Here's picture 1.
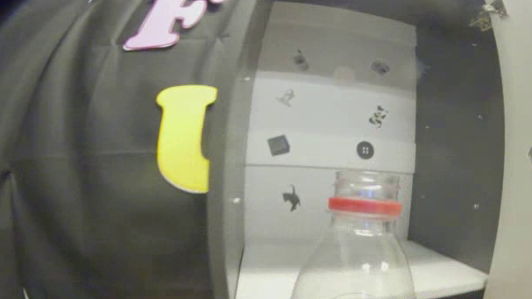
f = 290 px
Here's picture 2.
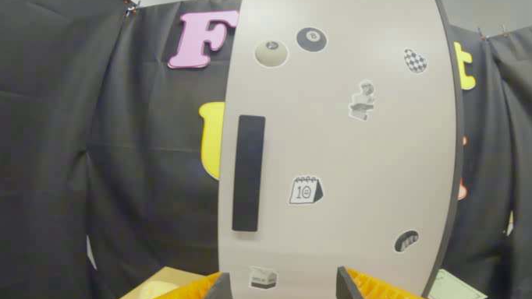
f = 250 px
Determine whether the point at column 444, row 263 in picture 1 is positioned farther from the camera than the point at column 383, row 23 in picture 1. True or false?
false
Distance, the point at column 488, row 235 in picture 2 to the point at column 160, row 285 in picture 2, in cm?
134.7
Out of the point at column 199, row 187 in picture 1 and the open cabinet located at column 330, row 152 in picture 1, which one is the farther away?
point at column 199, row 187 in picture 1
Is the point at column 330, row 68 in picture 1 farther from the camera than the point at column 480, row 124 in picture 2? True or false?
false
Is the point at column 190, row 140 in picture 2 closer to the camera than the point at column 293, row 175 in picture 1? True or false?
false
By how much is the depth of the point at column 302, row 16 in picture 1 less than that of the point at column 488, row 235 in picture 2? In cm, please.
12.5
